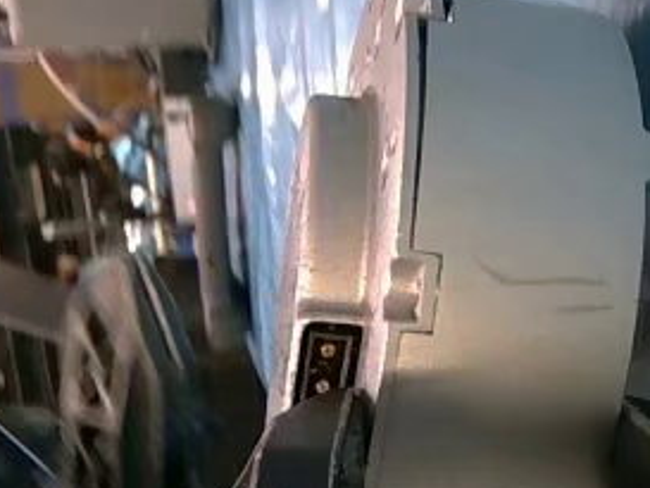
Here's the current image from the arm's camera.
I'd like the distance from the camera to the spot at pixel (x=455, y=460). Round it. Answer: 9 centimeters
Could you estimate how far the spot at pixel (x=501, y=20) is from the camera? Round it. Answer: 10 centimeters
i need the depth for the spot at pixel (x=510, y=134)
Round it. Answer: 9 centimeters
